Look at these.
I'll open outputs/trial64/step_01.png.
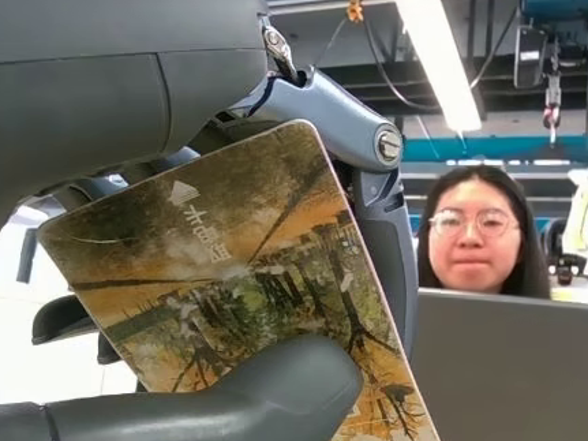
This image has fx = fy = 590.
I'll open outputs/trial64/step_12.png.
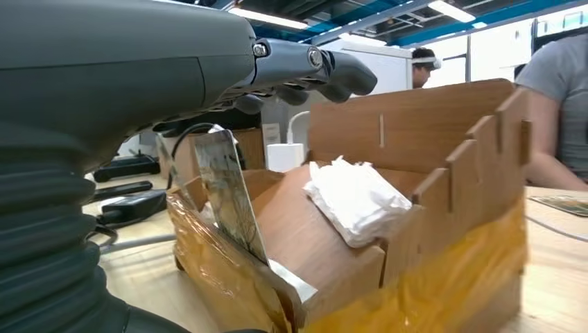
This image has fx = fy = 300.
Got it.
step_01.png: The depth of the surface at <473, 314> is 0.238 m.
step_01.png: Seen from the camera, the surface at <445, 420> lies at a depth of 0.229 m.
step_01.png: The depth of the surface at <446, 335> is 0.237 m.
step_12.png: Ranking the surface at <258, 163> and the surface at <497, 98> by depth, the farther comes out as the surface at <258, 163>.
